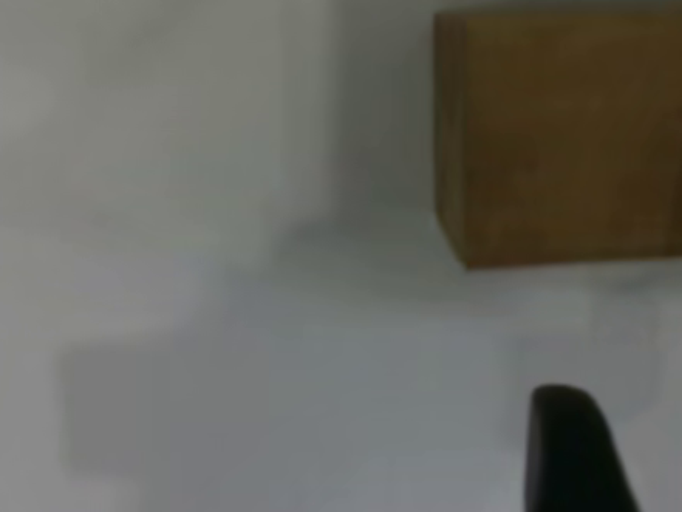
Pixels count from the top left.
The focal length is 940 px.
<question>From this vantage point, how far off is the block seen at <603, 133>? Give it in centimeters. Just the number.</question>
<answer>12.4</answer>
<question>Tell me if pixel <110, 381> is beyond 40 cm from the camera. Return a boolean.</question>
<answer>false</answer>
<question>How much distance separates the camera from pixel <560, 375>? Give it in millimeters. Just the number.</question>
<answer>165</answer>
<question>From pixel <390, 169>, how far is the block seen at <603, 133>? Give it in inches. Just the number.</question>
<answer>1.5</answer>
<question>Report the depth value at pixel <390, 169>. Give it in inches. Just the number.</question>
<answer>5.9</answer>
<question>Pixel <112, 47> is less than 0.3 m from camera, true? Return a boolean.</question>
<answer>true</answer>
